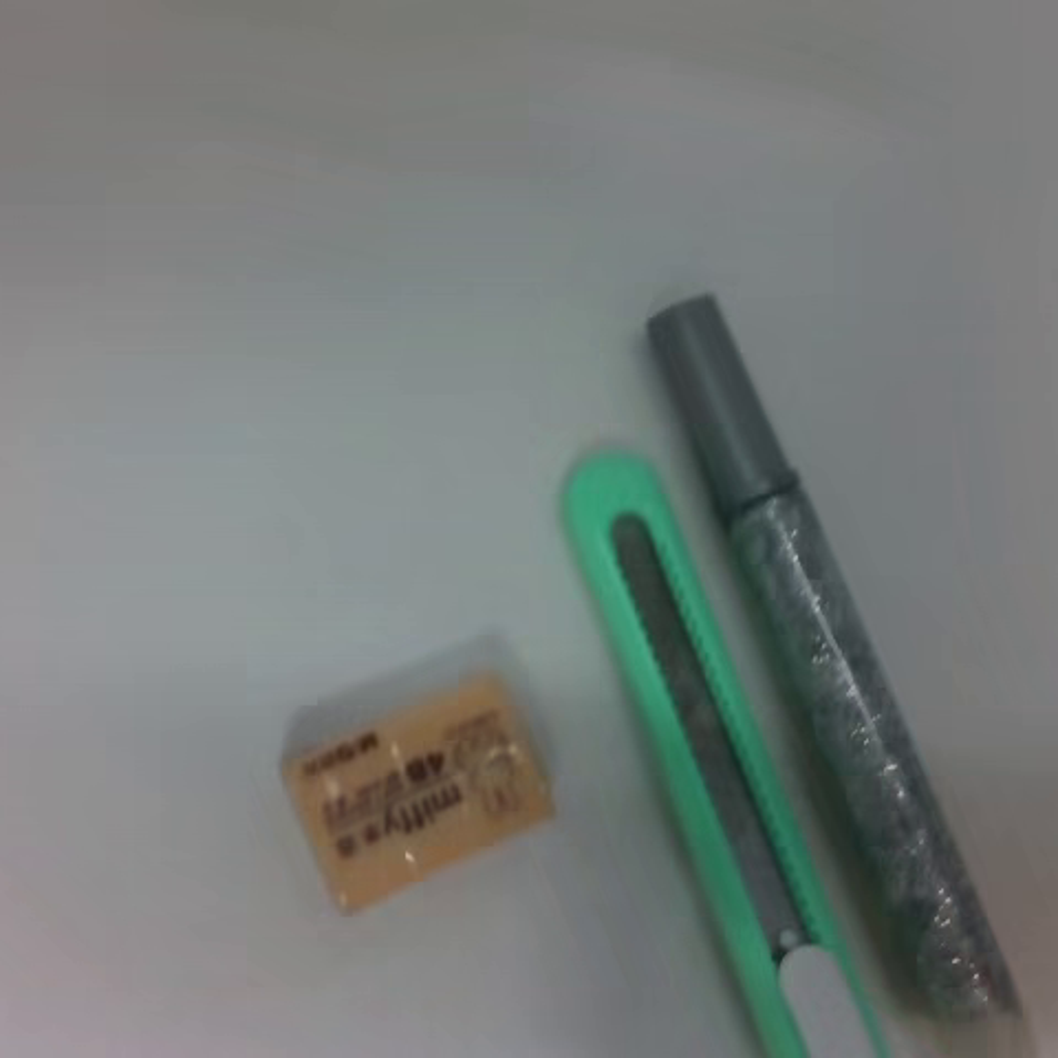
How long is the tan eraser, as best you can tell? Reply in plain English.
Physically, the tan eraser is about 3.2 cm in length.
Width of the tan eraser please. Reply in plain English.
The span of the tan eraser from edge to edge is 2.2 cm.
Depth reading at the tan eraser? Reply in plain English.
The camera sees the tan eraser at a depth of 17.8 cm.
